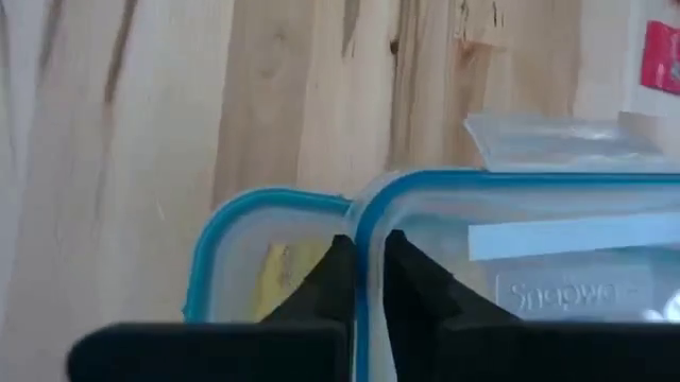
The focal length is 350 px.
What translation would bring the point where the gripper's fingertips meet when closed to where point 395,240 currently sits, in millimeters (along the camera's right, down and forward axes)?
(5, -5, -14)

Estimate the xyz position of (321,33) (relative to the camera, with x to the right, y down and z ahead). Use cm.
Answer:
(-0.9, -8.7, 18.7)

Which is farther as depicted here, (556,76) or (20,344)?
(556,76)

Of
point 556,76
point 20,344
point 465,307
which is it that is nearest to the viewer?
point 465,307

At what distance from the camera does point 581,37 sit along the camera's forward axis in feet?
0.720

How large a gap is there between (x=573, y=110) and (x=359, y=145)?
0.144m

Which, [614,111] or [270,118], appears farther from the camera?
[614,111]

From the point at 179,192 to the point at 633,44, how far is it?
0.298m

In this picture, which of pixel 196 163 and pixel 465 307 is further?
pixel 196 163

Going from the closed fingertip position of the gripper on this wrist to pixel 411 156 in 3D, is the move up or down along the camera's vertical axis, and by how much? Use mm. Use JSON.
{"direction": "up", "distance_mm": 39}

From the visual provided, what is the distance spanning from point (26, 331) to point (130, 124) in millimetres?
108

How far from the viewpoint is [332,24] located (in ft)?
0.619

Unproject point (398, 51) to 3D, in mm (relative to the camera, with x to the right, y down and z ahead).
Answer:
(35, -80, 196)

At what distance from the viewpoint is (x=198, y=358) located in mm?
35

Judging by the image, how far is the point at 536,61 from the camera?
21.4cm

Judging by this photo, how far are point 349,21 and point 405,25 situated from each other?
33 mm

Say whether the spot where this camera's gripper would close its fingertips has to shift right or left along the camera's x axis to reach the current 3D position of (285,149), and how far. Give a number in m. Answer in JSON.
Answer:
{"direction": "left", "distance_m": 0.039}

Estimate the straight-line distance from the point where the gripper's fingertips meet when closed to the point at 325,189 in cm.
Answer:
8.5

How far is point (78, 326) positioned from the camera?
6.48 inches

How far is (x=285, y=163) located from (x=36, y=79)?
0.122m

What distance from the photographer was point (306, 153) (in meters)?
0.187

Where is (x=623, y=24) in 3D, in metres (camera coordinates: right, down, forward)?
(0.188, -0.110, 0.225)

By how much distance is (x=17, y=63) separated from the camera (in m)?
0.159

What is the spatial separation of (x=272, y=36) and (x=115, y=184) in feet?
0.358

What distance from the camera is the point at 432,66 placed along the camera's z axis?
7.89 inches

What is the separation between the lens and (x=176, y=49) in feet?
0.566

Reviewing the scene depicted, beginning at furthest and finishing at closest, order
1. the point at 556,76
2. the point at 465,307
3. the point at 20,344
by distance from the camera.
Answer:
the point at 556,76 > the point at 20,344 > the point at 465,307
